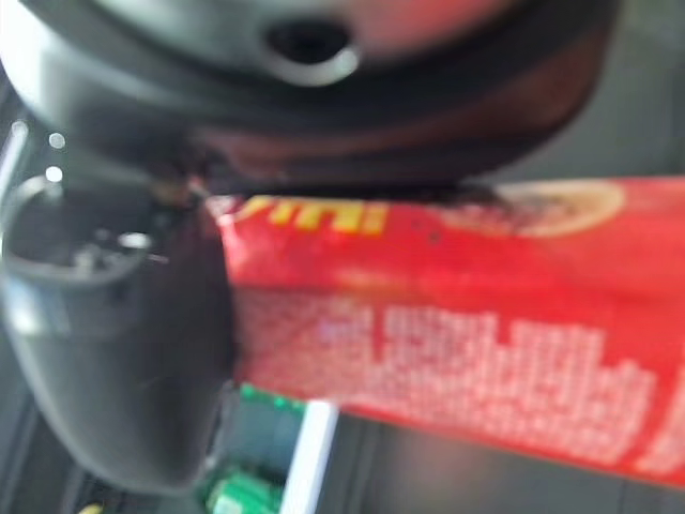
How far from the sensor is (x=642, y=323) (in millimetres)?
65

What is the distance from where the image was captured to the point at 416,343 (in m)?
0.076

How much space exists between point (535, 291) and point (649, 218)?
0.028 m

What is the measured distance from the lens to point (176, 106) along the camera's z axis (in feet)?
0.151

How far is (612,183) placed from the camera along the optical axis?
0.078 meters

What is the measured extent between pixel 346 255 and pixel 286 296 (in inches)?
0.65

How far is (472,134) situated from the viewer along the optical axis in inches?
2.12

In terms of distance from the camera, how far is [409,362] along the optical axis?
3.04 inches

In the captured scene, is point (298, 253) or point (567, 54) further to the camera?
point (298, 253)

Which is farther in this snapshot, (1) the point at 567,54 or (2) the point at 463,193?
(2) the point at 463,193

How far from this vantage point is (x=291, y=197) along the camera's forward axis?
77 millimetres

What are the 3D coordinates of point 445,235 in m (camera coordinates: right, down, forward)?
(0.024, -0.008, 0.074)

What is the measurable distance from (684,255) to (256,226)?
8.9 cm

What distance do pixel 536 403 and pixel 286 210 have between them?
7.2cm

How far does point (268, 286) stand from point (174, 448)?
4.1cm

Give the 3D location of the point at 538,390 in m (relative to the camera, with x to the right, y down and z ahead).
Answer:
(0.044, 0.027, 0.072)

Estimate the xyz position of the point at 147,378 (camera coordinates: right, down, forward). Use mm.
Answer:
(-36, 21, 60)

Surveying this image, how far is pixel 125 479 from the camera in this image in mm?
74

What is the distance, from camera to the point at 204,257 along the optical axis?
0.065m

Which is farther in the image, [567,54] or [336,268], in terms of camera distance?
[336,268]
